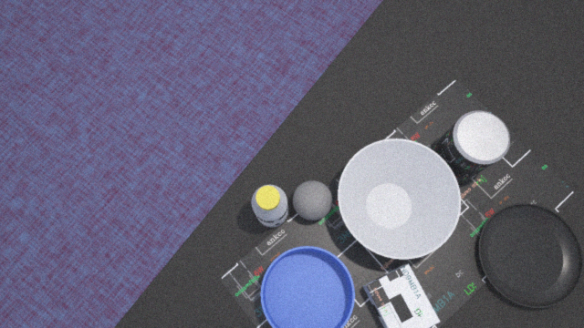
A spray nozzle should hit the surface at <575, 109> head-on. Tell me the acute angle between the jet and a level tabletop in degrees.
90
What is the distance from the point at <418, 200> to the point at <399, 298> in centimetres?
14.4
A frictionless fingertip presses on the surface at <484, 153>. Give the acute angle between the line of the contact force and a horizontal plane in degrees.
90
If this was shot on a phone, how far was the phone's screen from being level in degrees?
15
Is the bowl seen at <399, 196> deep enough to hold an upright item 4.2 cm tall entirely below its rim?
yep
